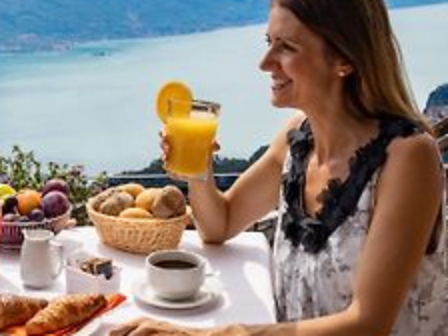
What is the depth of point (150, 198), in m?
1.70
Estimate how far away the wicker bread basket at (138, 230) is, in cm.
165.5
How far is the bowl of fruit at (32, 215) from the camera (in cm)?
174.8
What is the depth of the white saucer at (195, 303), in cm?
138.9
